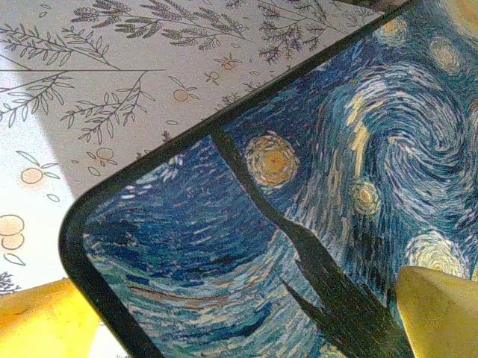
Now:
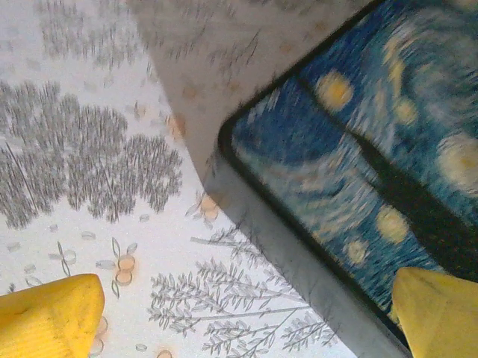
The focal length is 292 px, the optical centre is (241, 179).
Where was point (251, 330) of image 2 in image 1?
out of view
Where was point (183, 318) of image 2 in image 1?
out of view
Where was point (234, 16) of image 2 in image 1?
[104, 54]
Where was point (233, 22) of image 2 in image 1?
[103, 62]
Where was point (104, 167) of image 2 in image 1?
out of view
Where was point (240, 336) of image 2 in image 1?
out of view
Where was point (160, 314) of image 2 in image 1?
out of view
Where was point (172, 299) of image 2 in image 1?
out of view
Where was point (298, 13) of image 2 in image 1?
[199, 47]
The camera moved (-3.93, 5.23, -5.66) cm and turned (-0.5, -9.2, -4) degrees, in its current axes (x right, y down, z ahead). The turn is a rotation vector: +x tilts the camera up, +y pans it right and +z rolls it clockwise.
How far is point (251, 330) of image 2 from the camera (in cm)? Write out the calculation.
In image 1: out of view, so can't triangulate
Depth ≈ 18.1 cm
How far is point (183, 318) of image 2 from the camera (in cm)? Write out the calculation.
In image 1: out of view, so can't triangulate
Depth ≈ 17.4 cm
